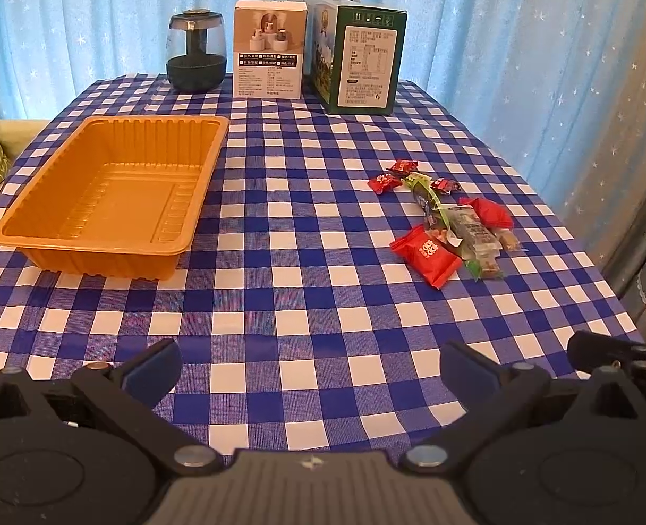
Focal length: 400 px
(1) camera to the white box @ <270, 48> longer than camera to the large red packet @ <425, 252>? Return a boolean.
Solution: True
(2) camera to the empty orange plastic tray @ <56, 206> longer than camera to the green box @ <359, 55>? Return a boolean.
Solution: False
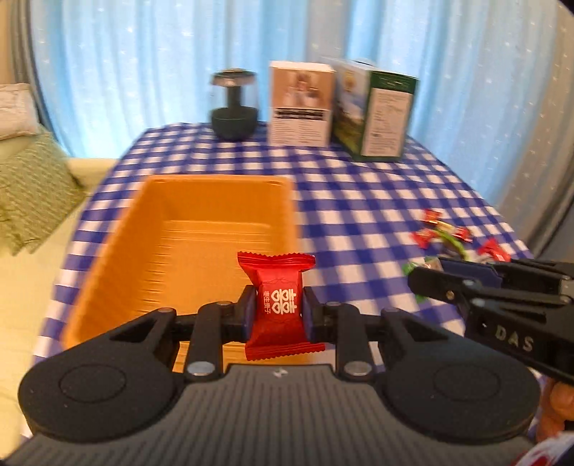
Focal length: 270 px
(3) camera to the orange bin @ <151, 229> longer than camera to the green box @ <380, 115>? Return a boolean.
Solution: False
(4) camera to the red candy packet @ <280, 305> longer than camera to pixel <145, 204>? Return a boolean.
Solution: False
